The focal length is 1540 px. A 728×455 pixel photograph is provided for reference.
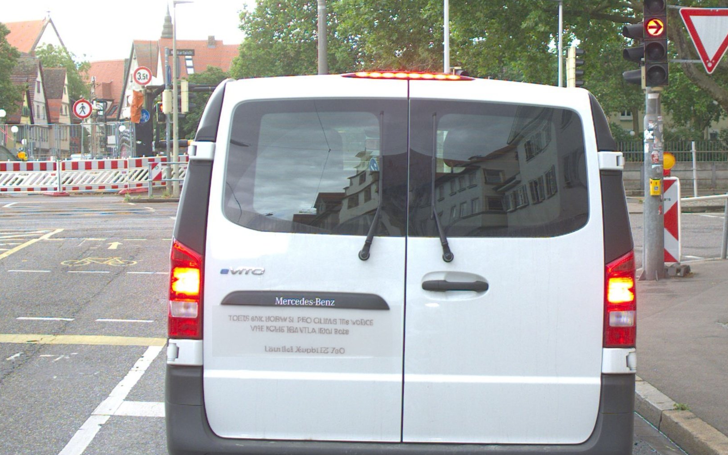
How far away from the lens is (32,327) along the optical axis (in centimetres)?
1324

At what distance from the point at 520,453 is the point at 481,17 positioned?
130 ft

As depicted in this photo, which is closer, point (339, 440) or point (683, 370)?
point (339, 440)

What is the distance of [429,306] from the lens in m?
5.64

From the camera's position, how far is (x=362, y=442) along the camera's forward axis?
574 centimetres

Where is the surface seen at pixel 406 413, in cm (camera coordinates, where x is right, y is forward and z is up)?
(16, 569, -68)

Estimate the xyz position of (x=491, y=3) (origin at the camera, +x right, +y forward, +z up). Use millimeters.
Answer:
(3719, 44650, 6496)

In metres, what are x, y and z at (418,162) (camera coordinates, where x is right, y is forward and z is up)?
(0.20, 5.73, 0.24)

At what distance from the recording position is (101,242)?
23.6 m

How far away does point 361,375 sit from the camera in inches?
226

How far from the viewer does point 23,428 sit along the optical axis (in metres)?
8.88

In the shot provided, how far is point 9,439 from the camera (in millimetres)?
8446

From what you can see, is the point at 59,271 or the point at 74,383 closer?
the point at 74,383

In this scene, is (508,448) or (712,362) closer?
(508,448)

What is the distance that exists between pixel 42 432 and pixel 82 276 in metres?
9.41

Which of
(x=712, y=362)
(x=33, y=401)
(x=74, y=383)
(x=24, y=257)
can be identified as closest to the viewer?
(x=33, y=401)

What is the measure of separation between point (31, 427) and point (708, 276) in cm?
1163

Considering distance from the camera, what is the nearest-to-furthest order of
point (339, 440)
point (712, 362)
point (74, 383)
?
point (339, 440)
point (74, 383)
point (712, 362)

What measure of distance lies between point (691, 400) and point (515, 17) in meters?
42.1

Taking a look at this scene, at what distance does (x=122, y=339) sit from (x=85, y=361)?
1.33 m

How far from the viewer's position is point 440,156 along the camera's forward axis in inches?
223

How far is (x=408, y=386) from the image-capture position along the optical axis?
18.8ft

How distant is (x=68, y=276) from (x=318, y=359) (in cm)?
1289
